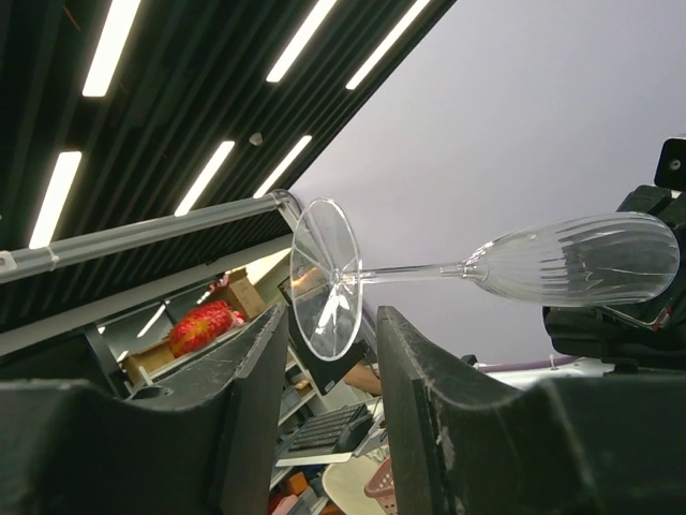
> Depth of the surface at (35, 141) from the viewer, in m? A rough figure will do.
2.00 m.
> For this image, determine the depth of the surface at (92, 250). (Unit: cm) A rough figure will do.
62 cm.
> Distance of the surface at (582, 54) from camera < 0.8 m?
Yes.
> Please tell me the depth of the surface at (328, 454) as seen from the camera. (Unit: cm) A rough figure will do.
89 cm.
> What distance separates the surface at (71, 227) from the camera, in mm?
2604 mm.
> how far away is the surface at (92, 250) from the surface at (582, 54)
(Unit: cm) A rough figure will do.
78 cm.
